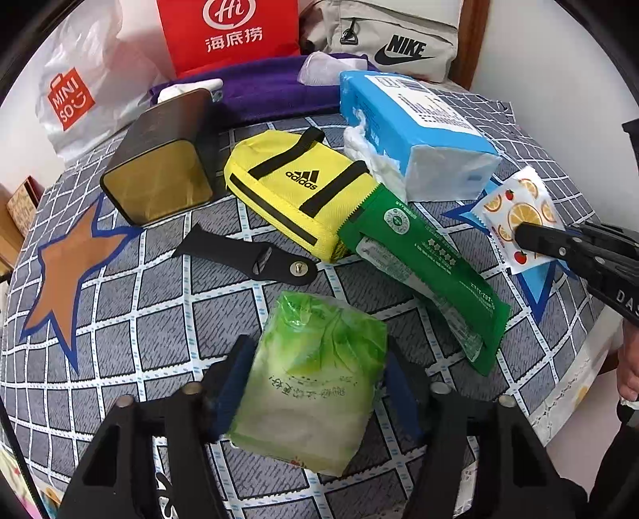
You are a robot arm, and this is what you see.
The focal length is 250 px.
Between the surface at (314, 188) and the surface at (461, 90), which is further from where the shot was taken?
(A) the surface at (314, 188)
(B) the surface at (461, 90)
B
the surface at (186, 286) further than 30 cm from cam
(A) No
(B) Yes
A
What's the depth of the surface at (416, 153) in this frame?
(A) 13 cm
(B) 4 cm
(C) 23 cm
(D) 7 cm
A
